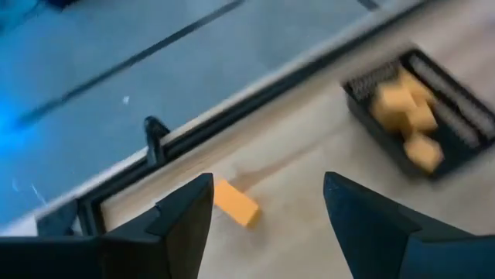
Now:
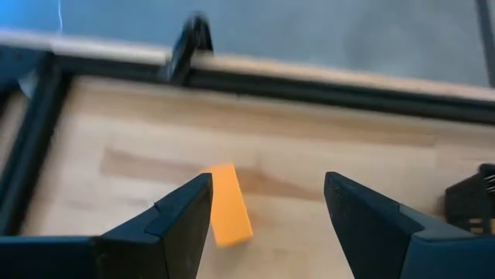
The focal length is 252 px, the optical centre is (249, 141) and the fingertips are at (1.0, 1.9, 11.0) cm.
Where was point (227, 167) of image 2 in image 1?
[221, 182]
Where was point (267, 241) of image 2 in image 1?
[273, 207]
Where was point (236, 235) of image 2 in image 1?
[249, 213]
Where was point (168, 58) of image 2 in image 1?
[147, 150]
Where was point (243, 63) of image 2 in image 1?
[192, 122]
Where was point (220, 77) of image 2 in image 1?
[184, 139]
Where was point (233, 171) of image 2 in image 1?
[229, 185]
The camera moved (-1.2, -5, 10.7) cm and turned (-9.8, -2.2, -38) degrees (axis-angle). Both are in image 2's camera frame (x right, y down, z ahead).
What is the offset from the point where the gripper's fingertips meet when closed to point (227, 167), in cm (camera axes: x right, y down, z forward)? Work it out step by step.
Same point in image 1: (221, 182)
Lens distortion: small
Without the rotation = (221, 182) rotated by (9.8, 2.2, 38) degrees = (225, 119)
Shift in y = 119 − 167 = -48 px
Pixels from centre = 119 − 141 = -22 px
Depth = (focal length × move down − pixels from centre × move ahead) / shift = (252 × (-5) − (-22) × 10.7) / (-48) = (-1260 − (-235.4)) / (-48) = -1024.6 / (-48) = 21.3 cm
Right of the camera = (x − centre x) × depth / focal length = (227 − 249) × 21.3 / 252 = -1.9 cm
Down from the camera = (y − centre y) × depth / focal length = (167 − 141) × 21.3 / 252 = 2.2 cm
Offset = (right, down, depth) − fingertips = (-1.9, 2.2, 21.3) − (1.0, 1.9, 11.0) = (-2.9, 0.3, 10.3) cm
Between the fingers? no
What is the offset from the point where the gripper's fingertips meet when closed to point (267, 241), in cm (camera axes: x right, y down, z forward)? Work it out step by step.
Same point in image 1: (273, 207)
Lens distortion: small
Without the rotation = (273, 207) rotated by (9.8, 2.2, 38) degrees = (250, 169)
Shift in y = 169 − 241 = -72 px
Pixels from centre = 169 − 141 = 28 px
Depth = (focal length × move down − pixels from centre × move ahead) / shift = (252 × (-5) − 28 × 10.7) / (-72) = (-1260 − 299.6) / (-72) = -1559.6 / (-72) = 21.7 cm
Right of the camera = (x − centre x) × depth / focal length = (267 − 249) × 21.7 / 252 = 1.5 cm
Down from the camera = (y − centre y) × depth / focal length = (241 − 141) × 21.7 / 252 = 8.6 cm
Offset = (right, down, depth) − fingertips = (1.5, 8.6, 21.7) − (1.0, 1.9, 11.0) = (0.5, 6.7, 10.7) cm
Between the fingers? no
